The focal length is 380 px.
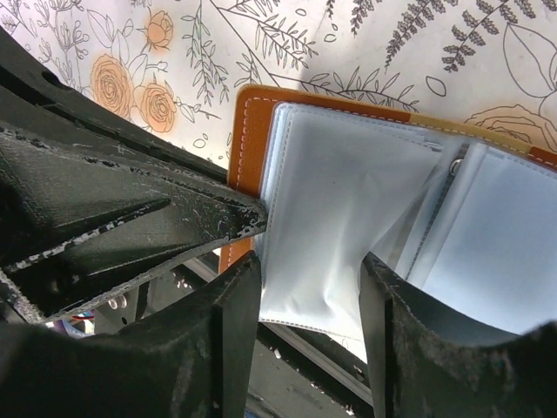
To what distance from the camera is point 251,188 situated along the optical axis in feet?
0.438

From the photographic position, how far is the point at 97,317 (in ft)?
1.067

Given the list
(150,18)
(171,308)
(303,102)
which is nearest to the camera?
(171,308)

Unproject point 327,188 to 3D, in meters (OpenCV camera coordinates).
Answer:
(0.017, -0.007, 0.129)

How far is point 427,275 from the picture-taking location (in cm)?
13.4

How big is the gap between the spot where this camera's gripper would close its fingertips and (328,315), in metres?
0.027

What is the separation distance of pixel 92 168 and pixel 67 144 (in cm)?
1.2

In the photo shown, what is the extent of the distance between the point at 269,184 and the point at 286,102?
0.029 metres

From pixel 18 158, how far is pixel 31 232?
0.084ft

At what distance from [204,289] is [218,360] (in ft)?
0.090

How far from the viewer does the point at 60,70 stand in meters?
0.258

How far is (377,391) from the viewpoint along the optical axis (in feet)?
0.332

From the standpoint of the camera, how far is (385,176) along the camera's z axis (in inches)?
4.85

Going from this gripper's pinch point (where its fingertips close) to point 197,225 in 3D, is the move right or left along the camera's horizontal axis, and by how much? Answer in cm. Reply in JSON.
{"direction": "left", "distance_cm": 4.1}

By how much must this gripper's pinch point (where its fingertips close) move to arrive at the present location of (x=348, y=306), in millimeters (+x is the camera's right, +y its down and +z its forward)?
(16, 20, 3)

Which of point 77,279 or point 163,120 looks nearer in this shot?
point 77,279

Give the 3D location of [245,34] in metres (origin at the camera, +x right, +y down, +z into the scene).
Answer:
(-0.014, -0.078, 0.169)

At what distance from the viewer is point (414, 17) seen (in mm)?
128

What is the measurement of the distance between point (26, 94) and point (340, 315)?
13.1 cm

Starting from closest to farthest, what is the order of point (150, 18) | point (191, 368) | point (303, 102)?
1. point (191, 368)
2. point (303, 102)
3. point (150, 18)

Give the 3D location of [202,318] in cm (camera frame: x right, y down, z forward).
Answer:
(-1.6, 2.4, 8.3)

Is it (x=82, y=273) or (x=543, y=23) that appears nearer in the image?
(x=543, y=23)

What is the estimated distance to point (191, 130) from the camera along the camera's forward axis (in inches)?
8.09

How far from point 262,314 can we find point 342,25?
120 mm

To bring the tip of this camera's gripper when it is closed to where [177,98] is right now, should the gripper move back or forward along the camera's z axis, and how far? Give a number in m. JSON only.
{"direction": "forward", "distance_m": 0.056}

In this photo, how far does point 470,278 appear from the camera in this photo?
127 mm

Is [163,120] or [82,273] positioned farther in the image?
[163,120]
